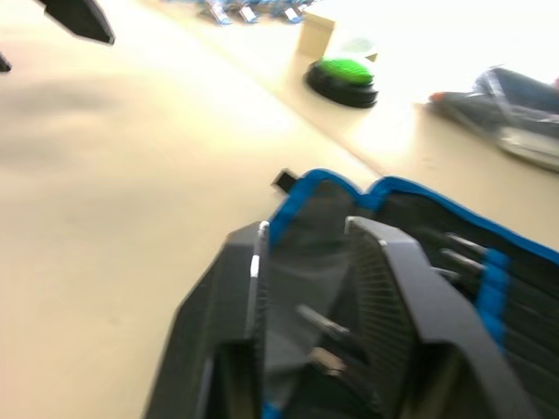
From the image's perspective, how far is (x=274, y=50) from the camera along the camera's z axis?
0.485 meters

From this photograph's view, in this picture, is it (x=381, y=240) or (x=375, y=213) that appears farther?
(x=375, y=213)

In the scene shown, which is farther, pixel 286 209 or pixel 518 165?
pixel 518 165

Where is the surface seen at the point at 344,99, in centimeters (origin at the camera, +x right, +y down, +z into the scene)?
(7.1, -11.9, 39.3)

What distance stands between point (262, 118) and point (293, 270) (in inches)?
7.21

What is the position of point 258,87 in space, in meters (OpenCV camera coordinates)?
(-0.022, -0.129, 0.383)

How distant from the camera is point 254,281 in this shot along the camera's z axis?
0.228 ft

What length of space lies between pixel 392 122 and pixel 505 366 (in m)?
0.365

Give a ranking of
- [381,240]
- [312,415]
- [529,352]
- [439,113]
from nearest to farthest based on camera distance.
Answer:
[381,240], [312,415], [529,352], [439,113]

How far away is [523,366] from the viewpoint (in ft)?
0.598

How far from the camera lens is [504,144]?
0.356 metres

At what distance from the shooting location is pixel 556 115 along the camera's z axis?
337mm

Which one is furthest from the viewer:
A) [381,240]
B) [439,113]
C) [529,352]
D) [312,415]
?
[439,113]

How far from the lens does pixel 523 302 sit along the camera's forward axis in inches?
8.38

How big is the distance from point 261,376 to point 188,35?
482 mm

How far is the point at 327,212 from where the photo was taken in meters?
0.231

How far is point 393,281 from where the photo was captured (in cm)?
6.7

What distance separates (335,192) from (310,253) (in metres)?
0.056

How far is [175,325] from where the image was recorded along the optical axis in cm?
6.6

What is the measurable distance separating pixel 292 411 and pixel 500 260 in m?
0.171

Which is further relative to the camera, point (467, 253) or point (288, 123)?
point (288, 123)

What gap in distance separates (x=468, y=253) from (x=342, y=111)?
8.14 inches

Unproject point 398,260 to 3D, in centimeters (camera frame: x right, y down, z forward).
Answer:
(2.3, 1.0, 7.1)
